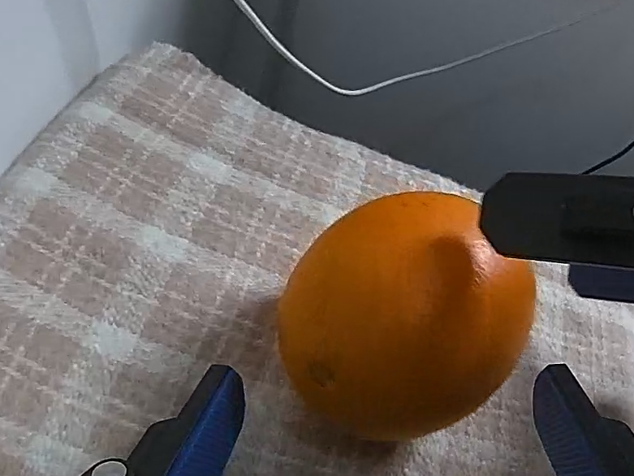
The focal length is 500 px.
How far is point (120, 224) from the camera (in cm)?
14.6
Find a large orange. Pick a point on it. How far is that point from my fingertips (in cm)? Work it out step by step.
Where the fingertips would meet: pixel (388, 371), depth ≈ 13.1 cm
Large orange: pixel (405, 318), depth ≈ 10.5 cm
Forward = object depth - fingertip depth = 10.5 - 13.1 = -2.6 cm
Right of the fingertips ≈ 0.4 cm
Down from the fingertips ≈ -1.8 cm
Total distance = √(forward² + right² + down²) = √((-2.6)² + 0.4² + (-1.8)²) = 3.2 cm
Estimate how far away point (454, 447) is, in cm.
14.8
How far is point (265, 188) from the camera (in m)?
0.18
